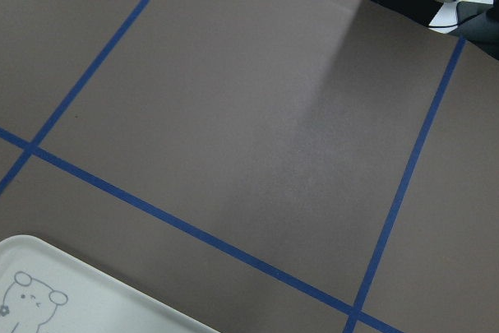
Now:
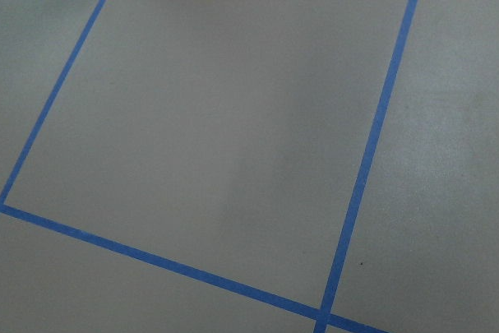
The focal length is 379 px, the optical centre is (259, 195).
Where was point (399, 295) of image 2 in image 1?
[96, 144]
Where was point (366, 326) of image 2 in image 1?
[62, 160]
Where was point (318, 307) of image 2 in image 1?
[29, 142]
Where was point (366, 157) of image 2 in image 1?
[110, 43]
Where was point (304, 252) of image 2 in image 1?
[34, 101]
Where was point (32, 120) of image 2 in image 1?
out of view
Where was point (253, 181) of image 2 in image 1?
[12, 39]
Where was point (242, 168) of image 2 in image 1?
[6, 27]
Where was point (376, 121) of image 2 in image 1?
[128, 19]
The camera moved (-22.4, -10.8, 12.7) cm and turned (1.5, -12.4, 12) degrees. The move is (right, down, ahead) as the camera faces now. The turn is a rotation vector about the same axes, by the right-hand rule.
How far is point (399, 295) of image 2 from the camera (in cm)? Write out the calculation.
Match in image 1: (96, 144)
Lens distortion: small
Corrected for the turn = (96, 144) rotated by (-1.5, 12.4, -12) degrees = (181, 181)
Shift in x = 181 − 399 = -218 px
Pixels from centre = 181 − 259 = -78 px
Depth = (focal length × move right − pixels from centre × move ahead) ÷ shift = (379 × (-22.4) − (-78) × 12.7) ÷ (-218) = (-8489.6 − (-990.6)) ÷ (-218) = -7499 ÷ (-218) = 34.4 cm
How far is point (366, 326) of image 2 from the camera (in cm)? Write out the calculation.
Match in image 1: (62, 160)
Lens distortion: small
Corrected for the turn = (62, 160) rotated by (-1.5, 12.4, -12) degrees = (155, 203)
Shift in x = 155 − 366 = -211 px
Pixels from centre = 155 − 259 = -104 px
Depth = (focal length × move right − pixels from centre × move ahead) ÷ shift = (379 × (-22.4) − (-104) × 12.7) ÷ (-211) = (-8489.6 − (-1320.8)) ÷ (-211) = -7168.8 ÷ (-211) = 34.0 cm
